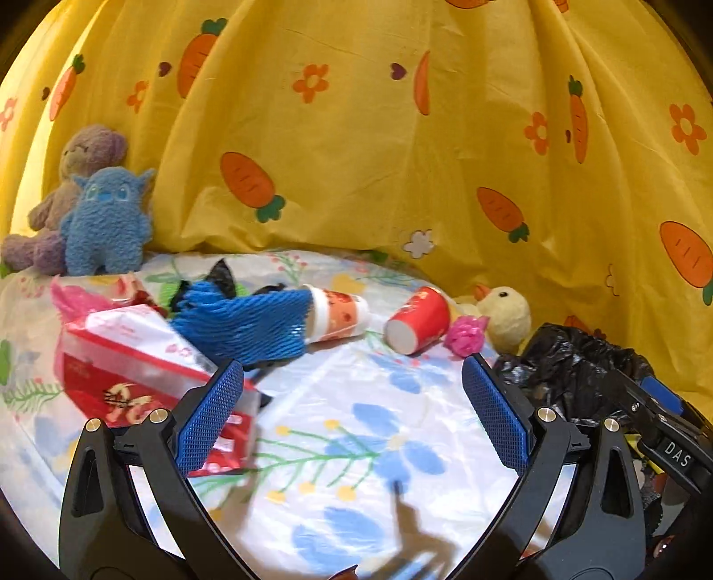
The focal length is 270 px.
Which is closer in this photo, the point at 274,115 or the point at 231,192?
the point at 274,115

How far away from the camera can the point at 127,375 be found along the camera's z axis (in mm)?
132

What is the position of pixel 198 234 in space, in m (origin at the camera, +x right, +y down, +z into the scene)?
(-0.274, -0.090, 0.422)

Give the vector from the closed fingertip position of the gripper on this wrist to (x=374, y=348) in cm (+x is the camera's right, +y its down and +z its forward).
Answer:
(2.8, 4.7, 21.1)

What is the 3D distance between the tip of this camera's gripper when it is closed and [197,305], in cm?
11.1

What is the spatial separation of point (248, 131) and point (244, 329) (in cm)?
41.5

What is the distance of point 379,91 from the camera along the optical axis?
35.9cm

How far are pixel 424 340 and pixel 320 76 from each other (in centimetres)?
47.1

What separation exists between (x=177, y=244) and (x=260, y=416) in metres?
0.37

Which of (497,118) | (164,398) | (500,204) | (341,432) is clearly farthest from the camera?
(500,204)

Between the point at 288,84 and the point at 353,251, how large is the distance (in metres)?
0.37

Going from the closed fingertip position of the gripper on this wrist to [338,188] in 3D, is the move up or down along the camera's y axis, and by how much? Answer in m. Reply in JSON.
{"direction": "up", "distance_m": 0.201}

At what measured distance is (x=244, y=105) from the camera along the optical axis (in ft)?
1.32

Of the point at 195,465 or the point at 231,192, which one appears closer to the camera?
the point at 195,465

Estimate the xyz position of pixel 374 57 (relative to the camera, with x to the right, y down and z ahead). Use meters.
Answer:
(0.035, -0.371, 0.328)

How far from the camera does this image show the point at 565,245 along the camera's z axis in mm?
456

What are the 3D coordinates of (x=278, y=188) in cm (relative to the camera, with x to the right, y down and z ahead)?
(-14.4, -18.7, 49.2)

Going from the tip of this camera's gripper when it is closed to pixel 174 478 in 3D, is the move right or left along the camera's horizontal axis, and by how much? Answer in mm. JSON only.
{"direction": "left", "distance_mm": 42}

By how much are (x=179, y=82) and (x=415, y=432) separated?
2.145 feet

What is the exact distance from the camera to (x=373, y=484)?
167mm

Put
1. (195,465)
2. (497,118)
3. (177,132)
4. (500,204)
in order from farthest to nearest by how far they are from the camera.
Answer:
(500,204) > (497,118) > (177,132) > (195,465)

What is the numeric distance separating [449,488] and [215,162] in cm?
57.9

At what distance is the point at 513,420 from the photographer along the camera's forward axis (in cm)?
6.3

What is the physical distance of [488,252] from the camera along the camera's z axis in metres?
0.61

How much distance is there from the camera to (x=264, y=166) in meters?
0.47

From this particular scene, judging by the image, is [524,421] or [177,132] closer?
[524,421]

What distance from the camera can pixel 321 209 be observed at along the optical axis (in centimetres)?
48.0
